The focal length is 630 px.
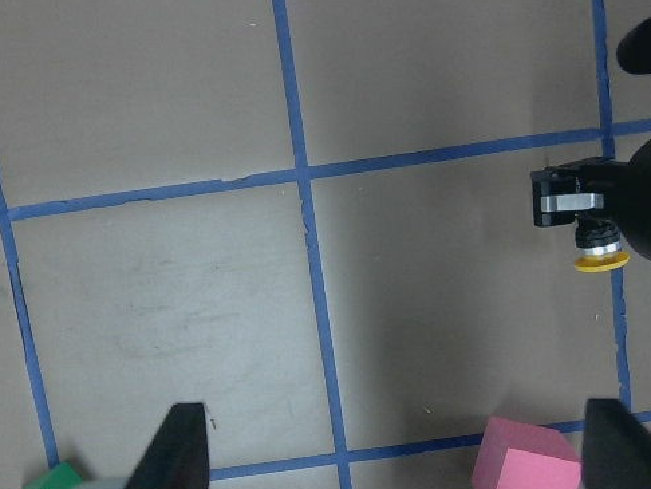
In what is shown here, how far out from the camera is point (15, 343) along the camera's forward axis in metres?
0.51

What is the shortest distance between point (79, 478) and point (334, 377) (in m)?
0.23

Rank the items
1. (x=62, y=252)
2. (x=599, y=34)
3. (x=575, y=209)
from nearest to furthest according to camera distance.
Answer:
(x=575, y=209)
(x=599, y=34)
(x=62, y=252)

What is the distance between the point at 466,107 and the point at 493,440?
0.26 m

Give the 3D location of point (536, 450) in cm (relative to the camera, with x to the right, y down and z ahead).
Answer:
(15.5, 15.2, 45.2)

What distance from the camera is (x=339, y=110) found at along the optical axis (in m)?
0.48

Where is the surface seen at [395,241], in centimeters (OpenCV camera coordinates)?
(5.6, -0.2, 49.5)

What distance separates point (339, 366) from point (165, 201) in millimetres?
191

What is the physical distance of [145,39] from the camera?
1.582ft

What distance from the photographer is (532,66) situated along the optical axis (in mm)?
476

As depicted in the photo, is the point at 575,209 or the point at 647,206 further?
the point at 575,209

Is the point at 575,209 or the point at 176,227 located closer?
the point at 575,209

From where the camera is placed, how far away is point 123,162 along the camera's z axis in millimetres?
494

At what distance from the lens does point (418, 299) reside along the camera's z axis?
0.50 metres

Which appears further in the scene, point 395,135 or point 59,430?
point 59,430

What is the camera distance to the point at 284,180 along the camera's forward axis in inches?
19.38

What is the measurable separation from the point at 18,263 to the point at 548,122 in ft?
1.42

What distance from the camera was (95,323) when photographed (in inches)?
20.10

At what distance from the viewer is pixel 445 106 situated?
48.2 centimetres

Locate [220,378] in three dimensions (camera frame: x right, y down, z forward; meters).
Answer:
(-0.086, 0.110, 0.513)

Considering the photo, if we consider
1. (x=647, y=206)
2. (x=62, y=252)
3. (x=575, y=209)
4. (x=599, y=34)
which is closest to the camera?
(x=647, y=206)

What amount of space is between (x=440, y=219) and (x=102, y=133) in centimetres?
27.0

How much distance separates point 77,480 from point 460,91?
17.29 inches
